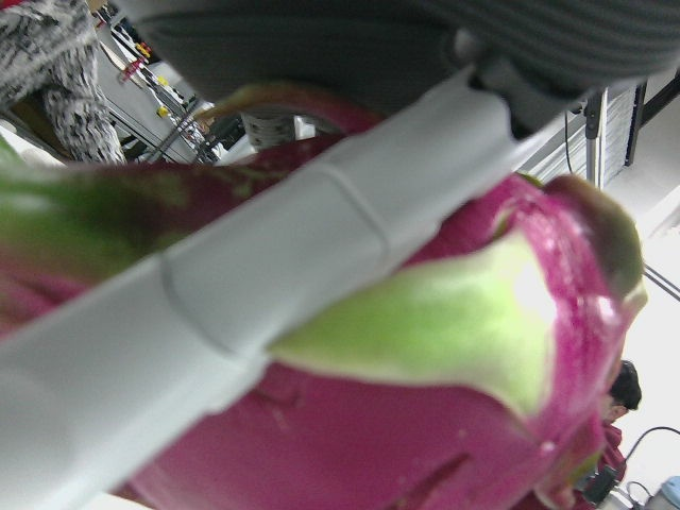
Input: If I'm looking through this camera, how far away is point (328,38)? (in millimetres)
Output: 82 mm
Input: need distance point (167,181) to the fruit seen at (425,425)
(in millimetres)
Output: 58 mm
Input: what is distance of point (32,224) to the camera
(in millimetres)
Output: 73 mm
